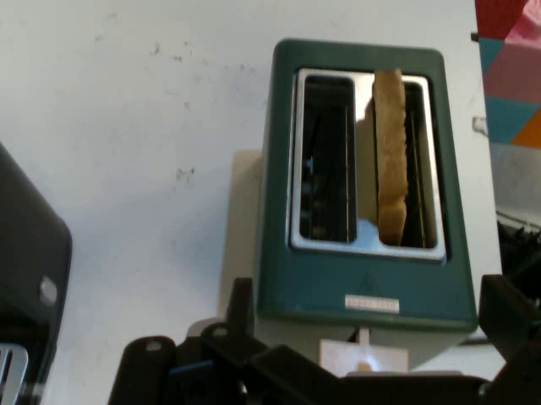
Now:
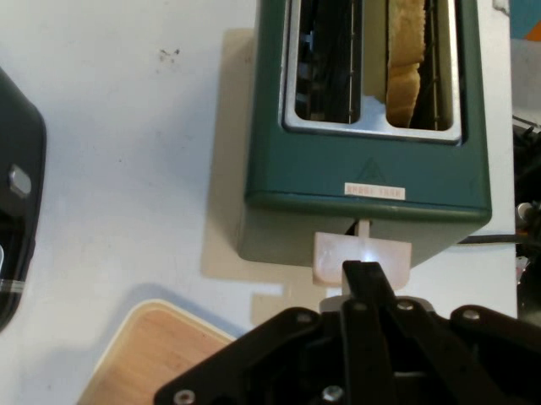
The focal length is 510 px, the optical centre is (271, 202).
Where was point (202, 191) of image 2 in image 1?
[213, 297]
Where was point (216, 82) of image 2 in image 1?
[227, 196]
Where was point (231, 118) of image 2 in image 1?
[240, 229]
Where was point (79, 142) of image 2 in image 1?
[102, 252]
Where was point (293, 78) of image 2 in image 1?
[298, 203]
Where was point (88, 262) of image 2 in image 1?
[104, 368]
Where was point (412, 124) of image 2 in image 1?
[403, 241]
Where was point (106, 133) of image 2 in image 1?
[127, 244]
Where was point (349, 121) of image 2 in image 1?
[347, 240]
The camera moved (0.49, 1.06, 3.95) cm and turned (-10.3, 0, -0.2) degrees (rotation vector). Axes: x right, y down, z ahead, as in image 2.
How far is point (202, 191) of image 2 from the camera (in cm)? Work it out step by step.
In image 1: (213, 297)
Lens distortion: small
Corrected for the turn = (213, 297) rotated by (10.3, 0, 0.2) degrees = (214, 204)
Parallax in y = 204 - 191 = 13 px
Pixels from centre = 204 - 202 = 2 px
Depth = (focal length * move down - pixels from centre * move ahead) / parallax = (510 * 1.06 - 2 * 3.95) / 13 = (540.6 - 7.9) / 13 = 532.7 / 13 = 41.0 cm
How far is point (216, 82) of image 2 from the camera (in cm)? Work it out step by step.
In image 1: (227, 196)
Lens distortion: small
Corrected for the turn = (227, 196) rotated by (10.3, 0, 0.2) degrees = (226, 103)
Parallax in y = 103 - 82 = 21 px
Pixels from centre = 103 - 202 = -99 px
Depth = (focal length * move down - pixels from centre * move ahead) / parallax = (510 * 1.06 - (-99) * 3.95) / 21 = (540.6 - (-391.05)) / 21 = 931.65 / 21 = 44.4 cm
